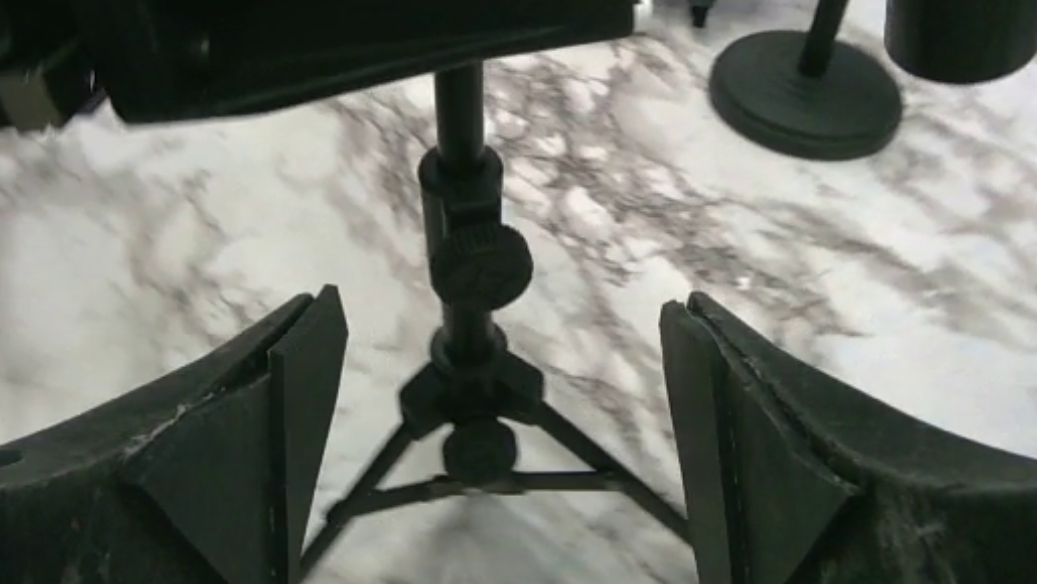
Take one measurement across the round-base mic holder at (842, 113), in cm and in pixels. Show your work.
True size ~ 10.6 cm
Edge pixels: (714, 70), (898, 121)
Size in the image = sqrt((898 - 714)**2 + (121 - 70)**2) = 191 px
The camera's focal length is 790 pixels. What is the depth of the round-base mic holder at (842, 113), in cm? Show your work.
Distance from the camera = focal length * true size / size in the image = 790 * 10.6 / 191 = 43.8 cm
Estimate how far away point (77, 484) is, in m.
0.067
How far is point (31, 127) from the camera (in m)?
0.108
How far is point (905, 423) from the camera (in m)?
0.085
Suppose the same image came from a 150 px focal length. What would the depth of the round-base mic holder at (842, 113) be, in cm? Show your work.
Distance from the camera = focal length * true size / size in the image = 150 * 10.6 / 191 = 8.3 cm
